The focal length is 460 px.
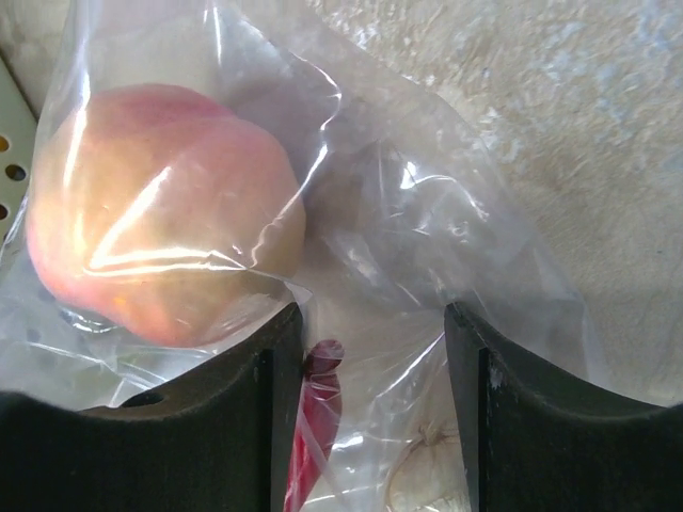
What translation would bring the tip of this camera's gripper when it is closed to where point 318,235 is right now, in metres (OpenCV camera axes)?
(-0.019, -0.025, 0.003)

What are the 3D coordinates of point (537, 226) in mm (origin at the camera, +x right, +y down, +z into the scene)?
(53, -8, 120)

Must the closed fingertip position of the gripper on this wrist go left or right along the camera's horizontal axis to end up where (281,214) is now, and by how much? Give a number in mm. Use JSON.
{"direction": "left", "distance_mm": 27}

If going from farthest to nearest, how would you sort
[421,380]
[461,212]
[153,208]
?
[421,380] → [461,212] → [153,208]

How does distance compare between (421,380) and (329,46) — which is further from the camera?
(421,380)

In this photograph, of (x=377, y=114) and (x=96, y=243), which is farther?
(x=377, y=114)

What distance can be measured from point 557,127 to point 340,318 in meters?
0.091

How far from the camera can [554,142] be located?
0.109 m

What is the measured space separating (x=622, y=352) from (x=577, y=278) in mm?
25

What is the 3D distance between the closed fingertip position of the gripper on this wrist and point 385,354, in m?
0.018

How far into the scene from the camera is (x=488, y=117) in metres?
0.116

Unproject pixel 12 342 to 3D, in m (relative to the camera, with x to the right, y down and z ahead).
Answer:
(-0.169, 0.045, 0.249)

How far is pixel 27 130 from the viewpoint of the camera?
9.65 inches

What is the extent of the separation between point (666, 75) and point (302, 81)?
9.4 centimetres

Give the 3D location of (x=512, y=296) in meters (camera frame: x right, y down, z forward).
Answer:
(0.050, 0.012, 0.132)

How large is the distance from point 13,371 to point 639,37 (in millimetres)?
299

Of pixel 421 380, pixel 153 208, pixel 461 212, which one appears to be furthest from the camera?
pixel 421 380

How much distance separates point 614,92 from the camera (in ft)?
0.320

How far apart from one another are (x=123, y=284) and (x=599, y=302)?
0.398 feet

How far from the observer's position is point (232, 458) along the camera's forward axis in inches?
2.97

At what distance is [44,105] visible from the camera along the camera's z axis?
233 millimetres

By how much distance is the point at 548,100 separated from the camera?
10.6 centimetres

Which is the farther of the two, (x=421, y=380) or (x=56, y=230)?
(x=421, y=380)

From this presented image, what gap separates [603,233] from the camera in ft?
0.363

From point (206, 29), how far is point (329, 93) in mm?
50

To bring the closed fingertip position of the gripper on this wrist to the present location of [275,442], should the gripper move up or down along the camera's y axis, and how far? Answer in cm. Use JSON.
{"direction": "down", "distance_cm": 2.4}

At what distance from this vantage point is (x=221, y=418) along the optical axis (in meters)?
0.071
